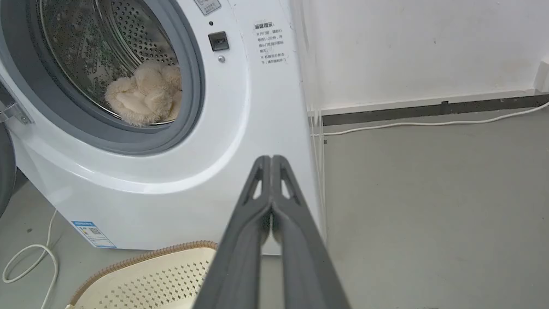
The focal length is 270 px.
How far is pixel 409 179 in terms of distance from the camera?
0.731 m

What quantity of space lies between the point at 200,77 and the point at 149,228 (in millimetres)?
397

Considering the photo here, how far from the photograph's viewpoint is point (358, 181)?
76.2cm

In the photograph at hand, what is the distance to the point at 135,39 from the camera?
2.157ft

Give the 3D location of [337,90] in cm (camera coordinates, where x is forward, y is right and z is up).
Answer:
(91.1, 21.2, 21.8)

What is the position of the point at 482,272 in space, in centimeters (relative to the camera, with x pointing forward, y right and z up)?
(51.8, 39.8, -22.6)

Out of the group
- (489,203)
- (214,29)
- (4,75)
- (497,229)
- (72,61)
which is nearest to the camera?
(214,29)

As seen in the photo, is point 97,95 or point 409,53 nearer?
point 97,95

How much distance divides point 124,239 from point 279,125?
530 mm

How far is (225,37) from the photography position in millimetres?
327

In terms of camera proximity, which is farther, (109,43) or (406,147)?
(406,147)

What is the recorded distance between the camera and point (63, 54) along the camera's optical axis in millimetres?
484

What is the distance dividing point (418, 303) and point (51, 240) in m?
1.011

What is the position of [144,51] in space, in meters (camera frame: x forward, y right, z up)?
(0.686, -0.345, 0.273)

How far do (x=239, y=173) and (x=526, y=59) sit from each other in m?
0.909

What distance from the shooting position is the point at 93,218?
0.608 metres

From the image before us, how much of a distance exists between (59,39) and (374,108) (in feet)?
2.863

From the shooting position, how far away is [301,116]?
360mm

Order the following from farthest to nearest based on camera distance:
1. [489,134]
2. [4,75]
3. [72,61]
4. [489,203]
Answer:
[489,134], [489,203], [72,61], [4,75]

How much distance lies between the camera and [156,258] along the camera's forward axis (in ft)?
1.646

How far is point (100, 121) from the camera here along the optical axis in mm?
514

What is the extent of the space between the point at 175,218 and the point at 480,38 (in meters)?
0.933

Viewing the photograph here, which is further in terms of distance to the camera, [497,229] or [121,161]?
[497,229]
